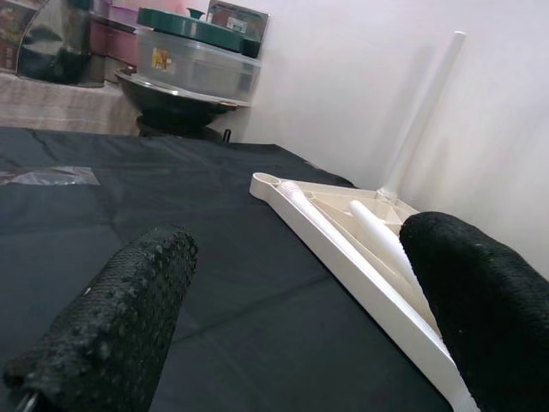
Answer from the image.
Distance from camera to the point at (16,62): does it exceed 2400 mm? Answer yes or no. No.
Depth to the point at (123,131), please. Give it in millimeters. Close to 1185 mm.
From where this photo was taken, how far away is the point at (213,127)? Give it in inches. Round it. The depth is 49 in.
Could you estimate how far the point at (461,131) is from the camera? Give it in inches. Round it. I'd say 31 in.
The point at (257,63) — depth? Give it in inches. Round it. About 45 in from the camera.
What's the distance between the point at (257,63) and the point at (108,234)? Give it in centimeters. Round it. Roughly 92 cm.
